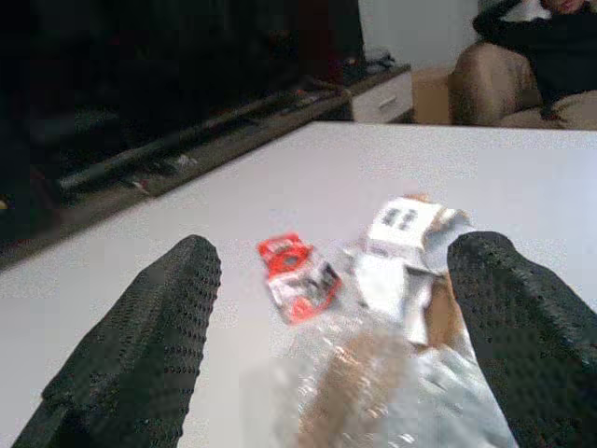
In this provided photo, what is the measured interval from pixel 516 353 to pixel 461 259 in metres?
0.027

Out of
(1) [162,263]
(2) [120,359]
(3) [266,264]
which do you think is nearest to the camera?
(2) [120,359]

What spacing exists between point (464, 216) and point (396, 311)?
0.144 meters

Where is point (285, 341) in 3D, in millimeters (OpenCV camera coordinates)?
(-14, 104, 335)

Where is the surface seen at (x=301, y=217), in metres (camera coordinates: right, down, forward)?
(0.000, -0.009, 0.526)

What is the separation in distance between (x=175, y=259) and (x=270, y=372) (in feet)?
0.817

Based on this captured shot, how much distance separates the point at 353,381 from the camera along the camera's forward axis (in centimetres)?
23.9

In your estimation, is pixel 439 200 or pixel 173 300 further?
pixel 439 200

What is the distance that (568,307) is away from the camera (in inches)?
2.51

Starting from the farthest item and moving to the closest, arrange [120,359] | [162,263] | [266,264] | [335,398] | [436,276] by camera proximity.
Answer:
[266,264]
[436,276]
[335,398]
[162,263]
[120,359]

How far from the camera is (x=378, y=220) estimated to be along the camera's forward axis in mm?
381

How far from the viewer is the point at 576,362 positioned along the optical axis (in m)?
0.057

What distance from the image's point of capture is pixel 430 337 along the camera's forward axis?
0.278 metres

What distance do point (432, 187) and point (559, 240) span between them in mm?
178

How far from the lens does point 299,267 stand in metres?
0.411

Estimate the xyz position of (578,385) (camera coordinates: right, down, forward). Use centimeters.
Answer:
(4.2, 2.4, 5.7)

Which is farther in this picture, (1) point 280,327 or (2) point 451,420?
(1) point 280,327

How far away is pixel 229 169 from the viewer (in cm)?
79.0

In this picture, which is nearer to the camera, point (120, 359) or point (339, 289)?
point (120, 359)

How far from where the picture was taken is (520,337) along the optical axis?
70 mm

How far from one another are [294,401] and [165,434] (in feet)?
0.755

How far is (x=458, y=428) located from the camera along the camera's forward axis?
0.768ft
